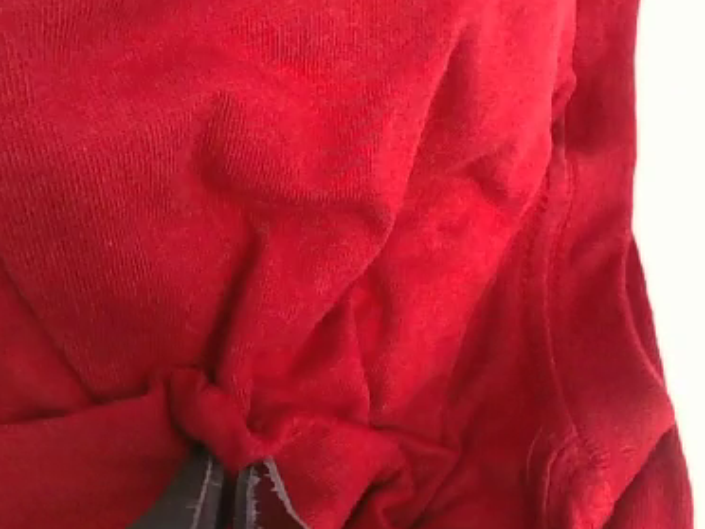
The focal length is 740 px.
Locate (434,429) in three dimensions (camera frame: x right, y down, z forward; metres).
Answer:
(0.018, 0.037, 0.166)

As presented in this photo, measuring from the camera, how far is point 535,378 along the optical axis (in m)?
0.169

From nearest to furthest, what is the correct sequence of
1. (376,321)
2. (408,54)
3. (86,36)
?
(86,36) → (408,54) → (376,321)

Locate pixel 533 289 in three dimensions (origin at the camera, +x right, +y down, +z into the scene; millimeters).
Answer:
(42, 6, 178)

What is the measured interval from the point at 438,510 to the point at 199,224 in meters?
0.085

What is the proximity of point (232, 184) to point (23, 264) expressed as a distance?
0.033 metres

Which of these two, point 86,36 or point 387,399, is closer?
point 86,36

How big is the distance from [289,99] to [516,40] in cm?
5.3

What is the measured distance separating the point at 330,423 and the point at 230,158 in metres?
0.054

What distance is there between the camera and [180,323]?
0.379 feet

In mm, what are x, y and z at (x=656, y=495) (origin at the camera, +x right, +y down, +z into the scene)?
(64, 49, 159)

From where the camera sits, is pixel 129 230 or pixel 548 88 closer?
pixel 129 230

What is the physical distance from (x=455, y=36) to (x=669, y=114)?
0.155m

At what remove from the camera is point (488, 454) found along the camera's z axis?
163 mm

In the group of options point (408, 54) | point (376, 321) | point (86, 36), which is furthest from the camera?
point (376, 321)

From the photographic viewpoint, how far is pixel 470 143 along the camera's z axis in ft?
0.481

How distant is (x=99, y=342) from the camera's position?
0.364ft

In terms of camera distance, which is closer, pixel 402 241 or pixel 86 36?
pixel 86 36

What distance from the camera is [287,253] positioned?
0.401ft

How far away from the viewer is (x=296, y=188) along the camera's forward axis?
116mm

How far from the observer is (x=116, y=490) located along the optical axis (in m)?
0.115

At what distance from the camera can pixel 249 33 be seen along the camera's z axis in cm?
11.1
